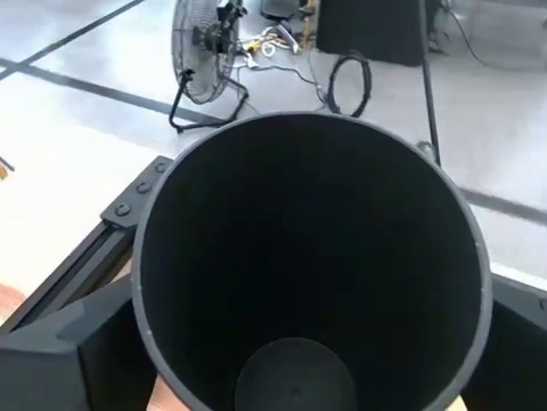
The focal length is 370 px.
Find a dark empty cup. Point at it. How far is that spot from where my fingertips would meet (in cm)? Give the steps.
Where the fingertips would meet: pixel (301, 274), depth ≈ 11.0 cm
Dark empty cup: pixel (311, 257), depth ≈ 13.5 cm
Forward = object depth - fingertip depth = 13.5 - 11.0 = 2.5 cm
Right of the fingertips ≈ 0.6 cm
Down from the fingertips ≈ -0.2 cm
Distance = √(forward² + right² + down²) = √(2.5² + 0.6² + (-0.2)²) = 2.6 cm
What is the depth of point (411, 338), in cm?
10.5
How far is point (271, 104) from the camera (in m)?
1.791
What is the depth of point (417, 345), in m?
0.099
